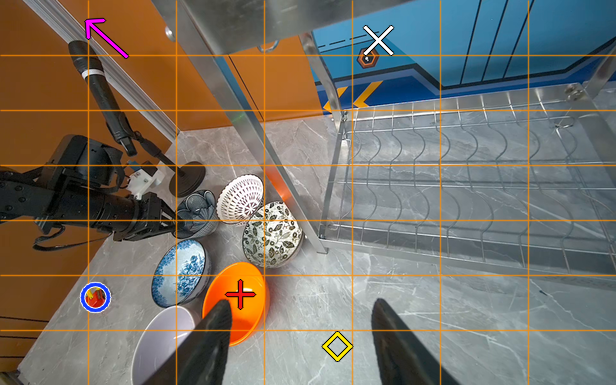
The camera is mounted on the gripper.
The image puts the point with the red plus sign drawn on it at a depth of 37.5 cm.
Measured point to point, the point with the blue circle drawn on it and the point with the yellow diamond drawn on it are 54.3 cm apart.
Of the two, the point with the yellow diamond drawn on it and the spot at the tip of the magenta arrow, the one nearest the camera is the point with the yellow diamond drawn on it.
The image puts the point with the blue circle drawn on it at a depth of 48.4 cm.
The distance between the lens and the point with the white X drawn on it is 44.6 cm.
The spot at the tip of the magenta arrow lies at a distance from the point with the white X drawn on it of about 76.2 cm.
